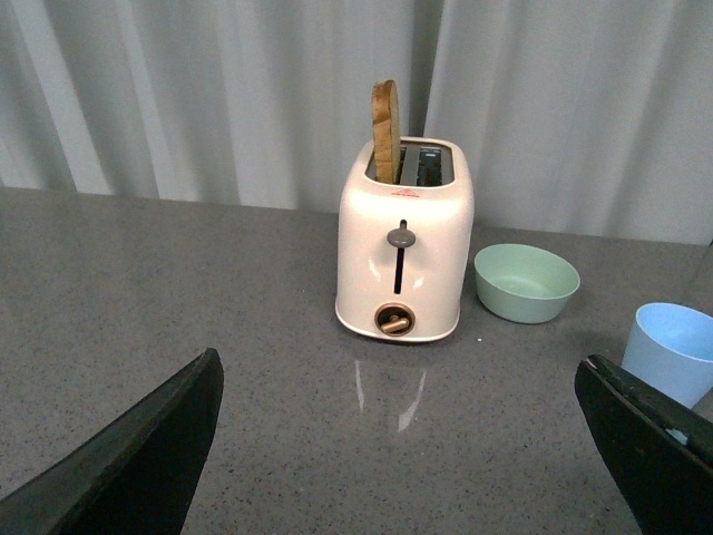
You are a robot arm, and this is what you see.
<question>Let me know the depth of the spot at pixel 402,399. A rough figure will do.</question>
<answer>About 0.40 m.</answer>
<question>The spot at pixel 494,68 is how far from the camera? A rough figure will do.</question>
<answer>It's about 0.59 m away.</answer>
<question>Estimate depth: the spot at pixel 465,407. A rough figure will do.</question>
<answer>About 0.39 m from the camera.</answer>
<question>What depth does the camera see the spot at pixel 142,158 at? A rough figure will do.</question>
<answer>Approximately 0.75 m.</answer>
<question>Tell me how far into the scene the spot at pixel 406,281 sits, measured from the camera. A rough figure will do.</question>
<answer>Approximately 0.41 m.</answer>
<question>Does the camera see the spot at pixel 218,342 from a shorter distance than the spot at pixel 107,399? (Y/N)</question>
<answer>N.</answer>
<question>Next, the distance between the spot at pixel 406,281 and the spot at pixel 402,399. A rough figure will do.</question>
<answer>About 0.11 m, straight-line.</answer>
